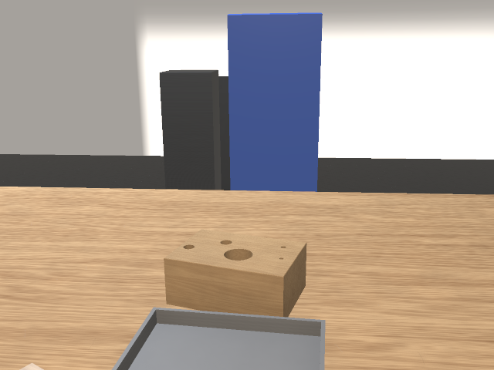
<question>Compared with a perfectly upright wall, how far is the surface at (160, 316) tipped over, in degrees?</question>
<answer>0 degrees</answer>
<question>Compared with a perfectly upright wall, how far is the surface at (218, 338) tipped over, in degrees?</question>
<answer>90 degrees</answer>
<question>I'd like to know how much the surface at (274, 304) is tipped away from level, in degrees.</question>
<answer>90 degrees</answer>
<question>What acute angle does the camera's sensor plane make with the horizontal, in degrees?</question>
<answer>74 degrees</answer>
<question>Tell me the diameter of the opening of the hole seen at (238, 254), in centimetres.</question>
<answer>3.2 centimetres</answer>
